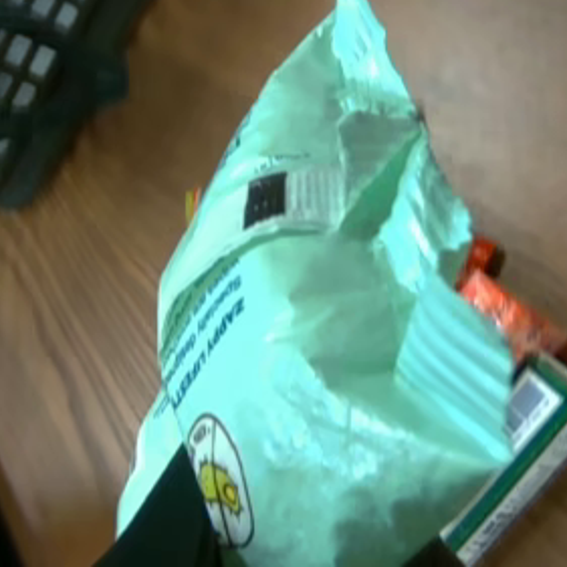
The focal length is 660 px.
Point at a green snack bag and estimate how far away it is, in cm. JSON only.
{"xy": [337, 364], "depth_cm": 6.7}
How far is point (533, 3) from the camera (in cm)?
32.9
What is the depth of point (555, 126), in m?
0.300
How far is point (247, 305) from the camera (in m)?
0.074
